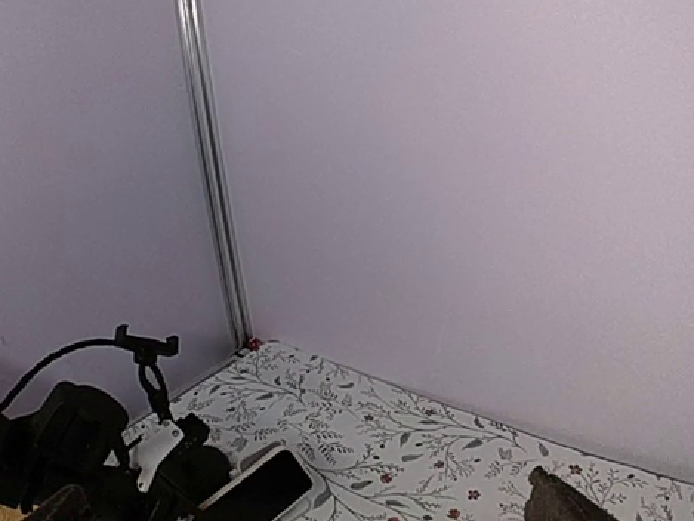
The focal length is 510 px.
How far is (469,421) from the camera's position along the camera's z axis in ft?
2.33

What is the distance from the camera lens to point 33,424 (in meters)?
0.36

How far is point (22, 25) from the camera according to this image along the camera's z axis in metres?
0.55

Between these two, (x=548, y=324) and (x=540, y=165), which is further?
(x=548, y=324)

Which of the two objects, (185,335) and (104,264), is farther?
(185,335)

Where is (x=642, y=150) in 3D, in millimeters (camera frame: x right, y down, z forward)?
(318, -115, 468)

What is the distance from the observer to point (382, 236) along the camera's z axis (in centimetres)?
72.0

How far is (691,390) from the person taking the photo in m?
0.51

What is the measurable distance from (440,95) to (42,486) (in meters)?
0.59

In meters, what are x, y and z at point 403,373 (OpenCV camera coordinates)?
(0.091, 0.180, 0.790)

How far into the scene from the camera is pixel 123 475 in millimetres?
415

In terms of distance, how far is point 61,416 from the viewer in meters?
0.35

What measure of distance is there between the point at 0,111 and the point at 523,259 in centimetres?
72.3

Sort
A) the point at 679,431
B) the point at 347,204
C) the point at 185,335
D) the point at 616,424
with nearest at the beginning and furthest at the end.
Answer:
the point at 679,431 < the point at 616,424 < the point at 347,204 < the point at 185,335

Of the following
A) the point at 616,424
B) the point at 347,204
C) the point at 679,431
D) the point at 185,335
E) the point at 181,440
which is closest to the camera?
the point at 181,440

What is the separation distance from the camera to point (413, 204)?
0.67 meters

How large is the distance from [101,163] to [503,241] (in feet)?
1.95

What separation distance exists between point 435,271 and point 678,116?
1.232 feet

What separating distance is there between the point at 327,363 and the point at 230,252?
27.6 cm

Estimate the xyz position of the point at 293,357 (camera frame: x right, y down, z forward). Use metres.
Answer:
(-0.097, 0.178, 0.911)

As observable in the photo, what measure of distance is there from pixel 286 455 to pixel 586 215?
0.44 metres

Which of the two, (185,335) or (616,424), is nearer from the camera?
(616,424)

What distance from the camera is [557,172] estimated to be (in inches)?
21.18
